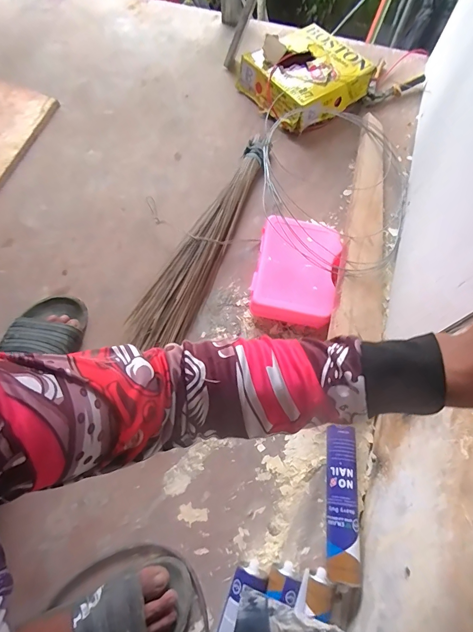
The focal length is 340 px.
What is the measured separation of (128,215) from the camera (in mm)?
781

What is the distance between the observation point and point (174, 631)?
18.72 inches

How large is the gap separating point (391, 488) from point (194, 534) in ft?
1.016

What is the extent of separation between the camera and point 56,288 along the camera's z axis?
699 millimetres

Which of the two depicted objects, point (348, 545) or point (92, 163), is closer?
point (348, 545)

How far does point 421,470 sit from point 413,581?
0.116m

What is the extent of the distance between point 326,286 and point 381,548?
0.418m

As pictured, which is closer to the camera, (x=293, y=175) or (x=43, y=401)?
(x=43, y=401)

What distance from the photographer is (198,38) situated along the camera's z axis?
1.085 m

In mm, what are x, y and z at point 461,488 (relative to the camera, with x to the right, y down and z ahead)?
(228, 174, 344)

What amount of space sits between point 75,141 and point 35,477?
89.3 centimetres

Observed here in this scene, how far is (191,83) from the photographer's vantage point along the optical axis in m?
0.996

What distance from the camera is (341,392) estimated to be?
0.240m

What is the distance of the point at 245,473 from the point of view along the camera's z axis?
1.871 ft

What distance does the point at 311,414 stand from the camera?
10.21 inches

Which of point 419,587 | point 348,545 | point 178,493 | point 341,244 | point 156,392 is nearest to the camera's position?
point 156,392

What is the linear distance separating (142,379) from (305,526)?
17.45 inches

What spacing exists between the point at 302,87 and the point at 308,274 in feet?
1.727

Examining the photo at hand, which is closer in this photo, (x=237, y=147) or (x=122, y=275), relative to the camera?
(x=122, y=275)

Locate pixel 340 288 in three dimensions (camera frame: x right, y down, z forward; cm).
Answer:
(19.5, -5.2, 63.9)

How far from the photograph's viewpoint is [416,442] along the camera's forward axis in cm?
45.1

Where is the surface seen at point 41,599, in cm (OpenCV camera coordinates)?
(-28.7, 41.7, 50.3)

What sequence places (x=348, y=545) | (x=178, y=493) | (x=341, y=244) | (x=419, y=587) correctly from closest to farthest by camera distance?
(x=419, y=587)
(x=348, y=545)
(x=178, y=493)
(x=341, y=244)
